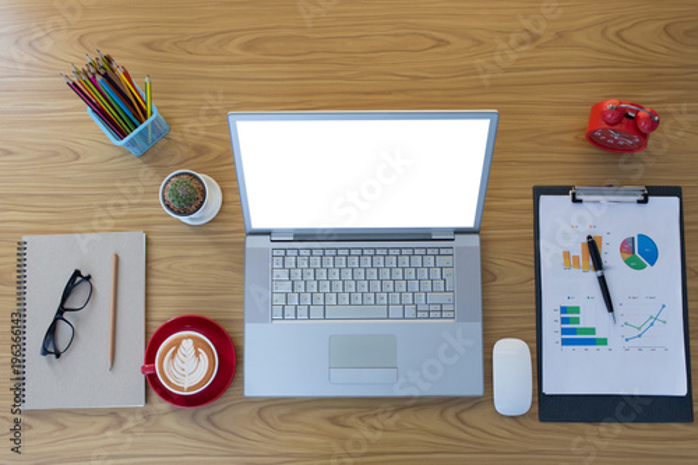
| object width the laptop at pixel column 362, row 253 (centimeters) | 34.0 |
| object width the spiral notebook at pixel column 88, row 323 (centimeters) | 18.6 |
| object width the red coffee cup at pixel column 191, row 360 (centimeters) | 13.4 |
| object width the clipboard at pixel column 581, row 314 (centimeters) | 22.5 |
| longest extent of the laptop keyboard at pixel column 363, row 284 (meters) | 0.263 |
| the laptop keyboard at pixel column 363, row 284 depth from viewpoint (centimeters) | 109.6 |
